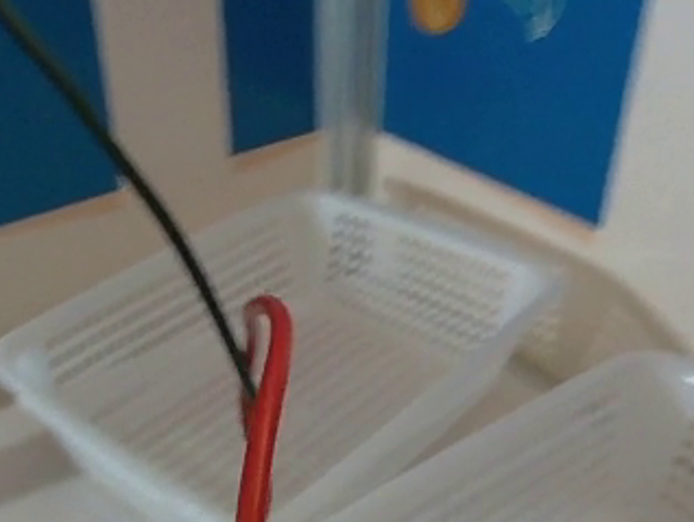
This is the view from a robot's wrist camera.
* **farther item, pixel <232, 178> vs pixel <668, 488>:** pixel <232, 178>
* **viewer distance to pixel <668, 490>:** 57 centimeters
* **pixel <555, 514> vs pixel <527, 160> closest:** pixel <555, 514>
* **sensor-to-pixel <542, 217> distance:** 70 centimeters
